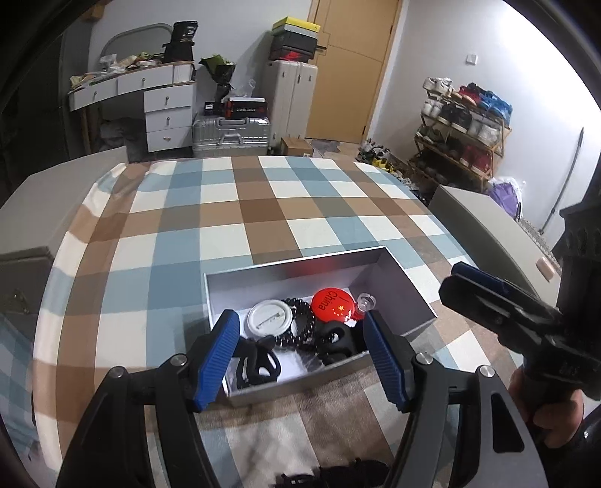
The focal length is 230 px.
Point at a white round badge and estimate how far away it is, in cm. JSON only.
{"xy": [269, 321], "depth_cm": 20.2}
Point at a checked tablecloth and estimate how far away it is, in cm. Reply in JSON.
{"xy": [263, 210], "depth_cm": 35.0}
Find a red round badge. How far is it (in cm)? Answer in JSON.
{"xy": [332, 304], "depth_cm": 21.6}
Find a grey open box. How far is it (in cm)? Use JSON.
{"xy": [286, 272], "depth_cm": 20.3}
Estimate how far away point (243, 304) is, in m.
0.213
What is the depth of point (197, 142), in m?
1.149
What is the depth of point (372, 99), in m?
1.921
